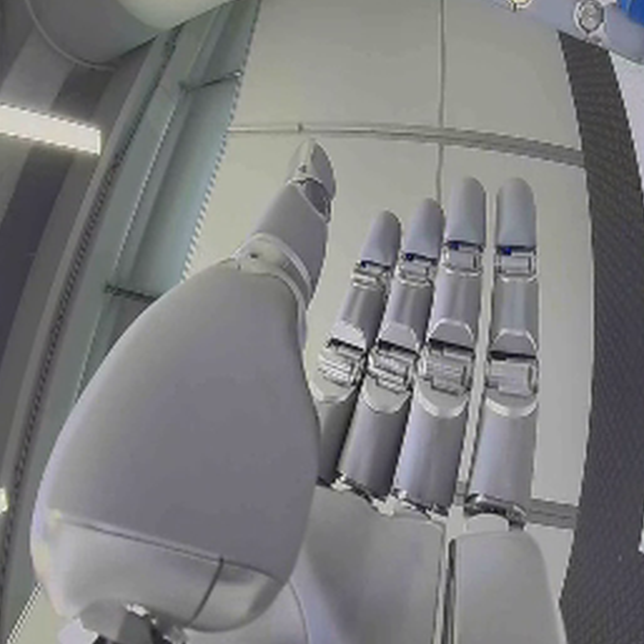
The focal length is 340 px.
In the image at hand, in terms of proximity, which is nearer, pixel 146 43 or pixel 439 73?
pixel 439 73

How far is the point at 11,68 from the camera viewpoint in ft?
4.089

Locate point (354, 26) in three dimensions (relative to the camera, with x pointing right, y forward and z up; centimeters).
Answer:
(17.3, 123.8, 100.3)

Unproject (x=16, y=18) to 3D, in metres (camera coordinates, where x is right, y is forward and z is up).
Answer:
(-1.833, 1.174, 1.502)

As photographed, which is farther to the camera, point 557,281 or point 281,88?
point 281,88

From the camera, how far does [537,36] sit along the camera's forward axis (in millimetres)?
1004

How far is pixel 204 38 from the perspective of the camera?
192.8cm

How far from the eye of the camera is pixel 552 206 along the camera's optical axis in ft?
3.056

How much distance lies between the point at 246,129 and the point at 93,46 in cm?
123.1

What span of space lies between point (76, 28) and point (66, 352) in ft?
4.999

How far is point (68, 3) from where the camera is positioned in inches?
46.10

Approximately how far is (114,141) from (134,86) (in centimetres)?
30.7

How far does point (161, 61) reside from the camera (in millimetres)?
1706

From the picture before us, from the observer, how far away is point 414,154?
107.4 cm

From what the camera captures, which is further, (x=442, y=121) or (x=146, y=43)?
(x=146, y=43)

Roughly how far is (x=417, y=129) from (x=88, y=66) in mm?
2134

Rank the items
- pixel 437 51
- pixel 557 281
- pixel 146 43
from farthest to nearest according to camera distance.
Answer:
pixel 146 43, pixel 437 51, pixel 557 281

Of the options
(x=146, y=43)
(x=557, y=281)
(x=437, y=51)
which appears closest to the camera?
(x=557, y=281)

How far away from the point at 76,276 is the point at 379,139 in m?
1.650

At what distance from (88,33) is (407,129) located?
181.4 centimetres

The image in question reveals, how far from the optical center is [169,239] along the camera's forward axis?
5.542ft

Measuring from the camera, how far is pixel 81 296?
1.553 m

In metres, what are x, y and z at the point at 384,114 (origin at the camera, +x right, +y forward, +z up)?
(0.241, 1.130, 0.593)
